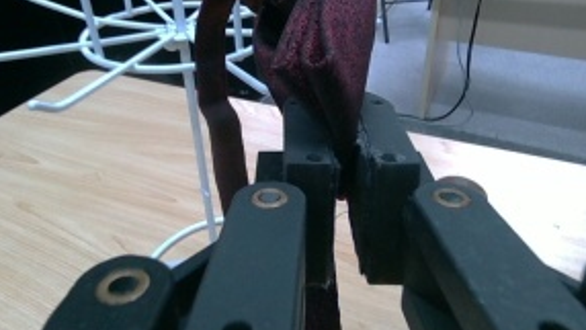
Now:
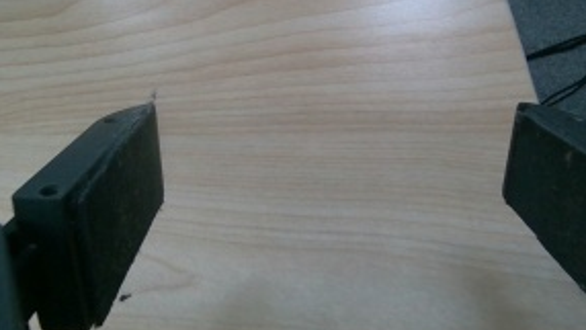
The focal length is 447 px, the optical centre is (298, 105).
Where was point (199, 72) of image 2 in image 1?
out of view
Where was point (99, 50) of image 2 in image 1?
out of view
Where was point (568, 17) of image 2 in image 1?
out of view
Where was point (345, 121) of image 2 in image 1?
out of view
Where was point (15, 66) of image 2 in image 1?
out of view
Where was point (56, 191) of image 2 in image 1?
on the gripper
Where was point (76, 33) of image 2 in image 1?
out of view
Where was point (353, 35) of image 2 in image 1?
out of view
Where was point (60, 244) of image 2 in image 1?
on the gripper
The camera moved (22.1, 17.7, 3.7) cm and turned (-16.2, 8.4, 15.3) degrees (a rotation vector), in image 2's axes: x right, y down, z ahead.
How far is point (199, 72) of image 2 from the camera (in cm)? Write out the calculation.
In image 1: out of view, so can't triangulate
Estimated depth ≈ 18.0 cm
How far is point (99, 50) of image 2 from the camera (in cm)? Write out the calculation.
In image 1: out of view, so can't triangulate
Estimated depth ≈ 19.7 cm
